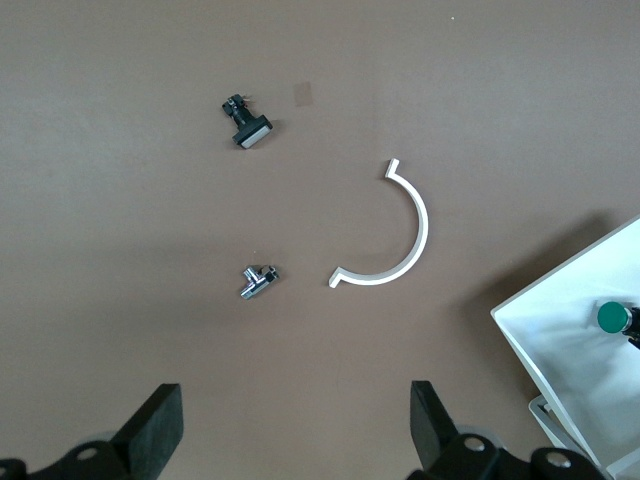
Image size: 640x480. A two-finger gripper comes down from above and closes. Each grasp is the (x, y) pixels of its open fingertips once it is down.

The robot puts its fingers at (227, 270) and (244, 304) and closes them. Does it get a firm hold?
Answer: No

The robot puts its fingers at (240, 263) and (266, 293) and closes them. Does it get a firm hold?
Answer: Yes

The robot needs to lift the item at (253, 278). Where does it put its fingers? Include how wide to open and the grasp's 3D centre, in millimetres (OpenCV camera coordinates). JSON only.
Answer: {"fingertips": [[243, 260], [267, 292]], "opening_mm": 56, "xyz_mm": [-95, 46, 547]}

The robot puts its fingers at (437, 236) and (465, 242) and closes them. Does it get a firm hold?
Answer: No

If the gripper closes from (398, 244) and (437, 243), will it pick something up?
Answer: Yes

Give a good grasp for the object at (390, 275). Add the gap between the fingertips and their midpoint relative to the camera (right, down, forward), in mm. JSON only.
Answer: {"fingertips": [[404, 245], [424, 255]], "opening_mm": 32, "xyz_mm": [128, 8, 542]}

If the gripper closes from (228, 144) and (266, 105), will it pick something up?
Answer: Yes

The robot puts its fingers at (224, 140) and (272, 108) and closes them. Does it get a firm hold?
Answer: Yes

